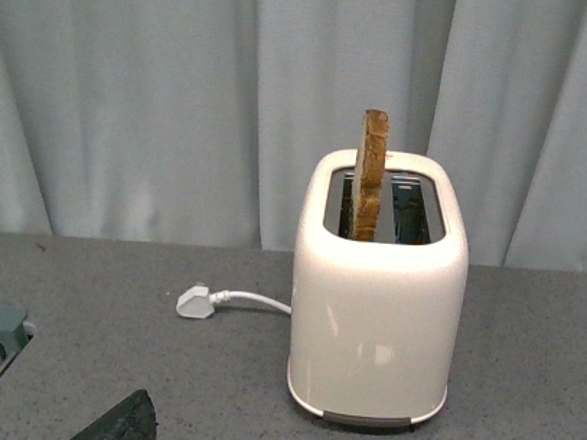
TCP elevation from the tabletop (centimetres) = 28.0
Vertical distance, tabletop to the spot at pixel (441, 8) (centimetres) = 28.6
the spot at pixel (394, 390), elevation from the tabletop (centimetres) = 5.2
